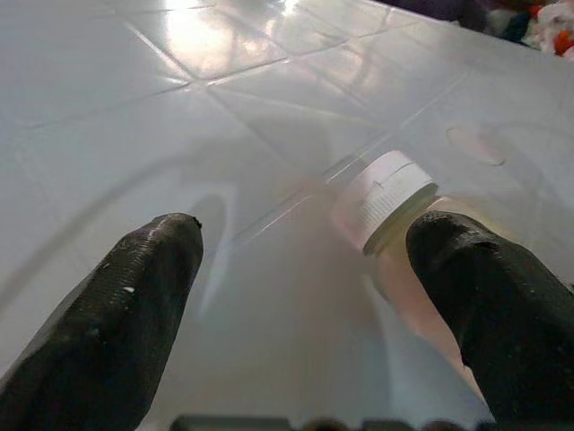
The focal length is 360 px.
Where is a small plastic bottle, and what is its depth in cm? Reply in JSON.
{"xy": [375, 211], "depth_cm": 12.3}
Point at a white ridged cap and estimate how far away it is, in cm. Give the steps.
Position in the image: (391, 181)
Edge pixels: (340, 230), (418, 166)
Size in the image = √((418 − 340)² + (230 − 166)²) = 101 px
Real size ≈ 3.8 cm
Distance = focal length × real size ÷ size in the image = 360 × 3.8 ÷ 101 = 13.5 cm
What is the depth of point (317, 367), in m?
0.116
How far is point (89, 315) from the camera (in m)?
0.060
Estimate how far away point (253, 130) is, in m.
0.209
